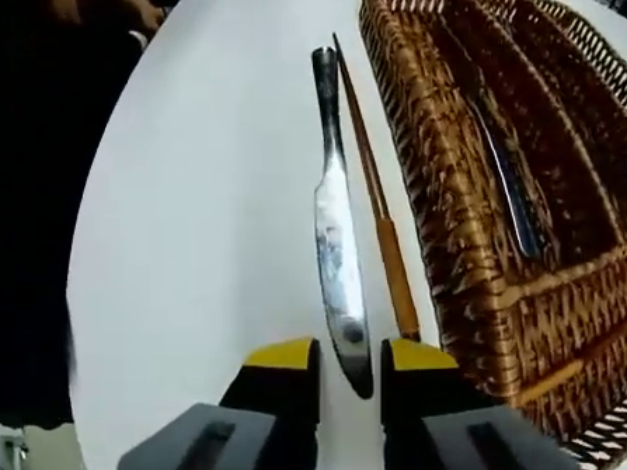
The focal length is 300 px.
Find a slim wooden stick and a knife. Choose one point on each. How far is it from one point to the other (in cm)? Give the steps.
Slim wooden stick: pixel (396, 274), depth ≈ 13.6 cm
Knife: pixel (334, 225), depth ≈ 14.7 cm
Difference in the image plane ≈ 3.7 cm
Depth difference = 14.7 - 13.6 = 1.1 cm
Total distance = √(difference in the image plane² + depth difference²) = √(3.7² + 1.1²) = 3.9 cm
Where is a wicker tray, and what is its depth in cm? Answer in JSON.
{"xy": [546, 87], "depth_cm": 13.4}
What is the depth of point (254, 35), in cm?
22.4
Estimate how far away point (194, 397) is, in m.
0.108
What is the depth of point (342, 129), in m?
0.174
